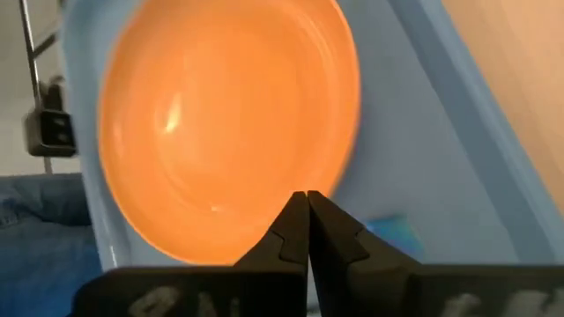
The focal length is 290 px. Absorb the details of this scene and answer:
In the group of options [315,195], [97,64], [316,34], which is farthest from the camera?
[97,64]

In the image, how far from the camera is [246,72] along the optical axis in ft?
0.776

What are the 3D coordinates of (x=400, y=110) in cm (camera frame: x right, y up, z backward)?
(8.0, 3.2, -19.1)

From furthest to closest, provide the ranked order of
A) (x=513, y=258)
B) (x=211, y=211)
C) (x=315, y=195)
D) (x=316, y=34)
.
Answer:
(x=211, y=211), (x=316, y=34), (x=513, y=258), (x=315, y=195)

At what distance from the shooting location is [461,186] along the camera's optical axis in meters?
0.172

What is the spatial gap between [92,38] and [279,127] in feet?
0.945

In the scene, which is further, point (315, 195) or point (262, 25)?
point (262, 25)

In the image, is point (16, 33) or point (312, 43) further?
point (16, 33)

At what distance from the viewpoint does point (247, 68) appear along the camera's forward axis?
0.236 meters

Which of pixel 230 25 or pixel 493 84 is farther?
pixel 230 25

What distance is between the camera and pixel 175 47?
0.264 m

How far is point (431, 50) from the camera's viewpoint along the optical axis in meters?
0.174

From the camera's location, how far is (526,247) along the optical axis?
0.507 feet

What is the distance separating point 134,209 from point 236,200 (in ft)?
0.310

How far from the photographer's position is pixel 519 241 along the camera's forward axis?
15.6cm

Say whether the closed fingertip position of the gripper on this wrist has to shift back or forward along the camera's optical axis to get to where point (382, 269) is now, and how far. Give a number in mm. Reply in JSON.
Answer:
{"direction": "back", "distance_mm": 53}

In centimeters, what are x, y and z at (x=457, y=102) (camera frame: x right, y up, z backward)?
(10.4, 3.3, -16.7)

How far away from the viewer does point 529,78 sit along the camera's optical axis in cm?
16.2

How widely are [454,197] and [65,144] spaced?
370 millimetres

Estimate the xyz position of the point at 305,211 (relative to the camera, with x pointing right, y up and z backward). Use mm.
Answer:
(7, -16, -86)

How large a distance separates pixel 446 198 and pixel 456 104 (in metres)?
0.057

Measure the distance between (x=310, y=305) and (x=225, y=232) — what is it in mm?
84

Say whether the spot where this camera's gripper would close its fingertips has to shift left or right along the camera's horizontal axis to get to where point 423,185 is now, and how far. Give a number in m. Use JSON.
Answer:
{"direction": "right", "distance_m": 0.080}

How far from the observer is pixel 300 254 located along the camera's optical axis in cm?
6.1

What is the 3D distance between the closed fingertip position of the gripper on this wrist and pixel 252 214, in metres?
0.121

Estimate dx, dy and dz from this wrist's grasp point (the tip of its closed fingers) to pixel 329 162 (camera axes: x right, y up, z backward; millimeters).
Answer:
(21, 16, -79)

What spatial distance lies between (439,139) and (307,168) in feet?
0.284
